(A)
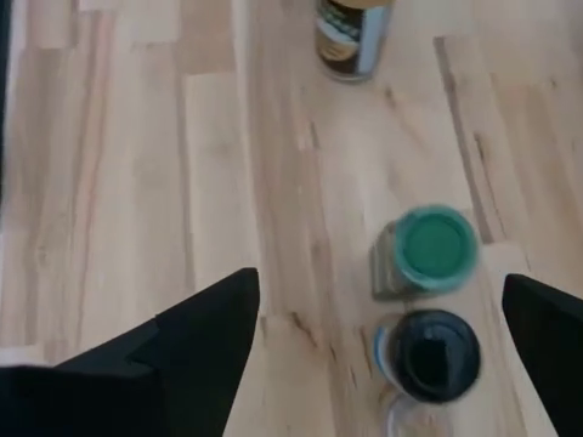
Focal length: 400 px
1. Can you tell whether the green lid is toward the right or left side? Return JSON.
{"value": "right"}
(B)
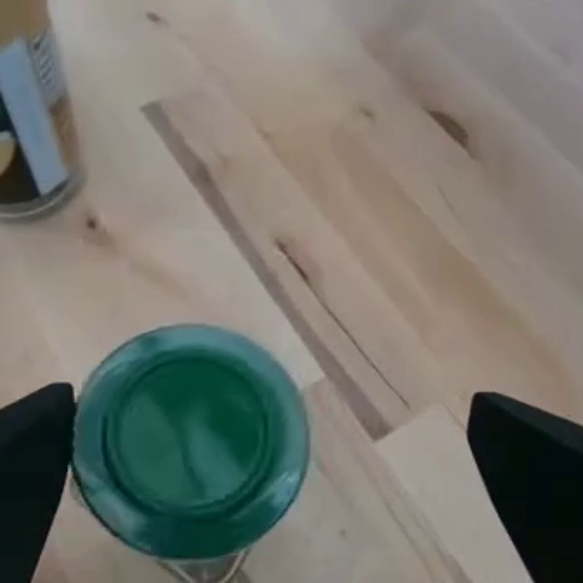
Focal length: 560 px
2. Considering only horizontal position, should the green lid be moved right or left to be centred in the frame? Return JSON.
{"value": "right"}
